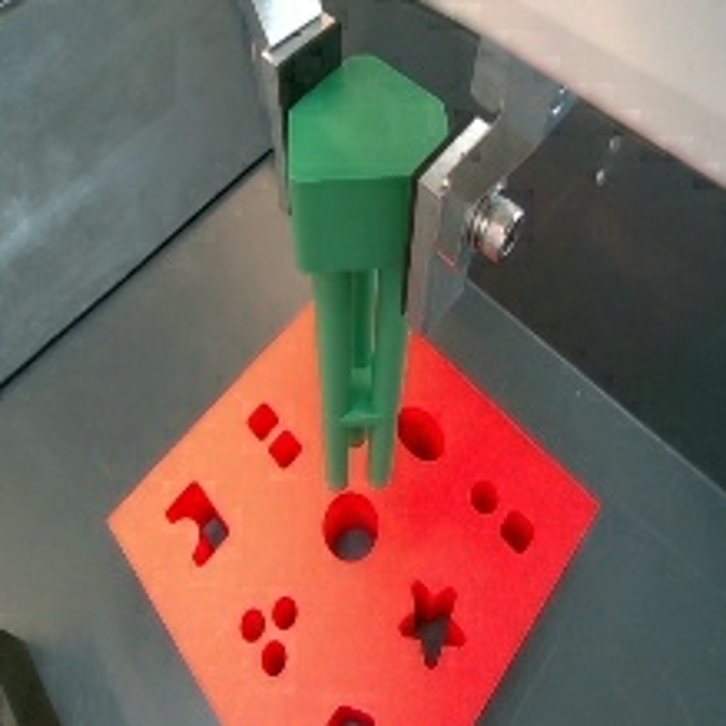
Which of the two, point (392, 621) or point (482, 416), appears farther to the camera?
point (482, 416)

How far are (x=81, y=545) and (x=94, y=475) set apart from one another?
0.04 meters

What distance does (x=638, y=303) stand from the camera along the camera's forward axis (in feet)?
1.20

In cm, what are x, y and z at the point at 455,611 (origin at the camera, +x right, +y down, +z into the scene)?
(5.4, 11.0, 30.9)

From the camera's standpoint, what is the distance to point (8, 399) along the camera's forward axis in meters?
0.44

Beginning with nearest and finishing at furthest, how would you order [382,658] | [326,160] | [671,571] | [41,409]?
1. [326,160]
2. [382,658]
3. [671,571]
4. [41,409]

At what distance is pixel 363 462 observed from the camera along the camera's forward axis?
350 millimetres

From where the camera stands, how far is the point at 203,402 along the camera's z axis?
0.43 meters

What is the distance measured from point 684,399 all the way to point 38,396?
20.34 inches

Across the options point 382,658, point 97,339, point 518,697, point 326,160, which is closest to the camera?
point 326,160

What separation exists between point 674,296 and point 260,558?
29.5 cm

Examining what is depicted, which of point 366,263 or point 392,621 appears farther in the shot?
point 392,621

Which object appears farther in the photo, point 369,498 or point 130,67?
point 130,67

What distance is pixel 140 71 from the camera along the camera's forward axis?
19.44 inches

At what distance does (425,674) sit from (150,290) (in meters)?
0.36

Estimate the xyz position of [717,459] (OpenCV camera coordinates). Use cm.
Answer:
(25.1, 5.1, 37.7)

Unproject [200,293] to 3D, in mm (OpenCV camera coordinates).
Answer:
(-154, -50, 483)

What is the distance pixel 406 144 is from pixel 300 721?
0.25 m

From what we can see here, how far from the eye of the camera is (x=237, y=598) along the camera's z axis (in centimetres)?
31.5

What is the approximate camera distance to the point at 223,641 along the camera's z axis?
0.30m

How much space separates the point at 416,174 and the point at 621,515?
0.34 m

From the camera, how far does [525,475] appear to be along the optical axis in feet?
1.13

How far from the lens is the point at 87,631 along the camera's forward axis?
0.36 meters
